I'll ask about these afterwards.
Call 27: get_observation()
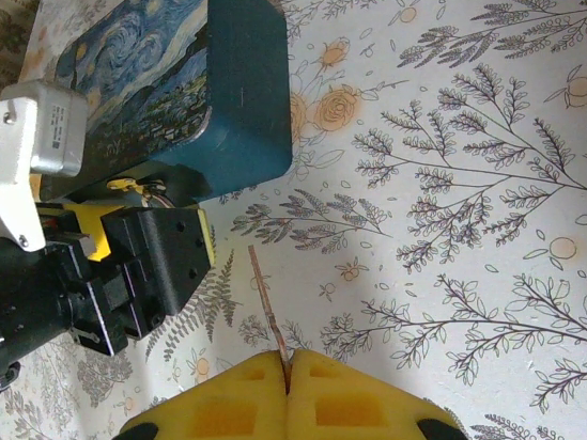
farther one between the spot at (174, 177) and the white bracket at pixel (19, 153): The spot at (174, 177)
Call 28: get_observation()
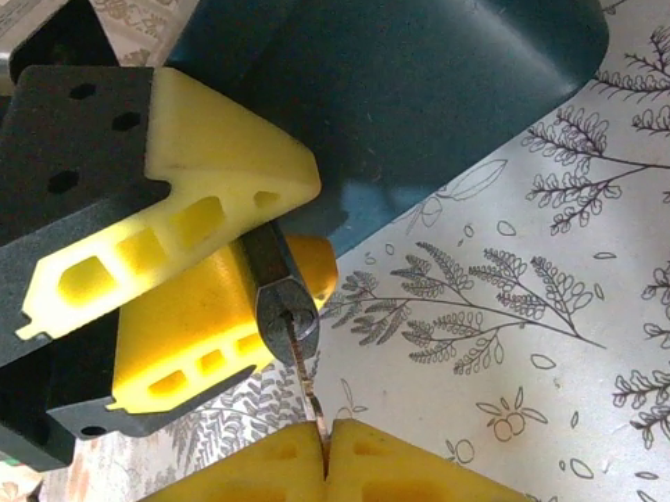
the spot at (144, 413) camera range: 131 millimetres
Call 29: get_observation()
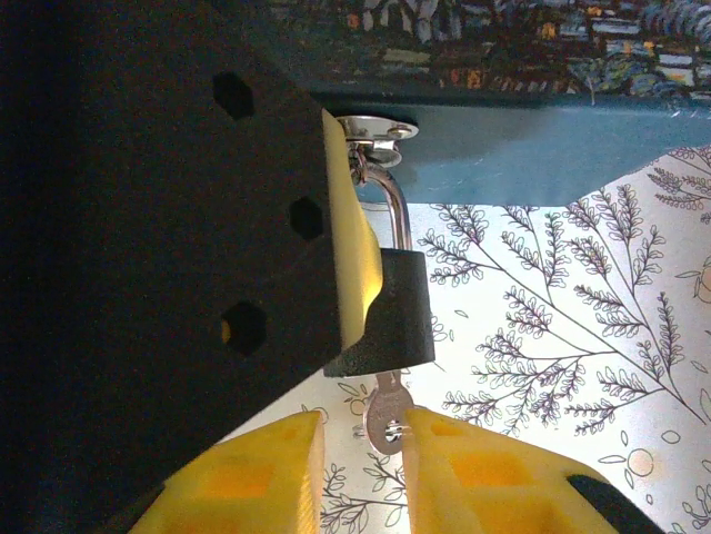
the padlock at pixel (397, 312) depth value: 99 millimetres
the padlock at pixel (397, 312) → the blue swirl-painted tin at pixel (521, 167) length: 51 millimetres
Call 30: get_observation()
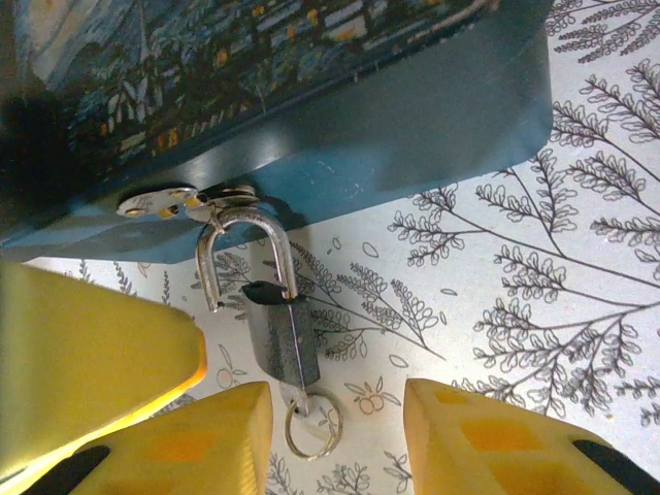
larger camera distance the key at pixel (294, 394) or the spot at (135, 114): The key at pixel (294, 394)
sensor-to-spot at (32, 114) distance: 105 millimetres
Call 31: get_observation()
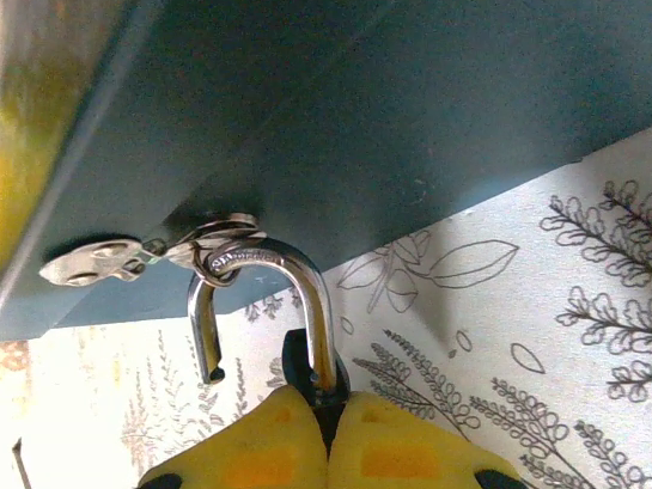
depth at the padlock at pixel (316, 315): 87 millimetres
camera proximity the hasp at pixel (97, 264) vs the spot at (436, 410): The hasp at pixel (97, 264)
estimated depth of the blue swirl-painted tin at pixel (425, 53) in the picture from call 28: 106 millimetres
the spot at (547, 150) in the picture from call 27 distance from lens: 181 millimetres
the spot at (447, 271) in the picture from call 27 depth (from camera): 195 millimetres
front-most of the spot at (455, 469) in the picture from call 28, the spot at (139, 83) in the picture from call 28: The spot at (455, 469) in the picture from call 28
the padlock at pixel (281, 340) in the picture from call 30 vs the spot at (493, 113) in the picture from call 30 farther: The padlock at pixel (281, 340) in the picture from call 30
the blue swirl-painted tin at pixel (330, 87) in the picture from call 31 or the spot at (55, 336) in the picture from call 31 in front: The blue swirl-painted tin at pixel (330, 87) in the picture from call 31
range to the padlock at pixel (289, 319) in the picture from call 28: 111 millimetres
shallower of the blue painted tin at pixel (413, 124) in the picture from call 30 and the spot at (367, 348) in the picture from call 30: The blue painted tin at pixel (413, 124) in the picture from call 30
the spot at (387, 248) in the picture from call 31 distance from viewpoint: 112 millimetres
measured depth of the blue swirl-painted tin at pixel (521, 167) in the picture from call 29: 112 millimetres
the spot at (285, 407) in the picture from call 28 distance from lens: 211 millimetres
